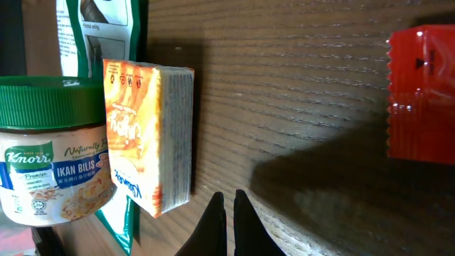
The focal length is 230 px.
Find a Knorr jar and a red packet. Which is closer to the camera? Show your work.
Knorr jar: at (55, 183), depth ≈ 12.8 cm
Red packet: at (421, 141), depth ≈ 5.9 cm
Compare the depths: 5.9 < 12.8
Closer to the camera: red packet
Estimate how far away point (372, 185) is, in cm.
7.2
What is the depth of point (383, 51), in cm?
6.6
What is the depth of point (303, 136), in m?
0.085
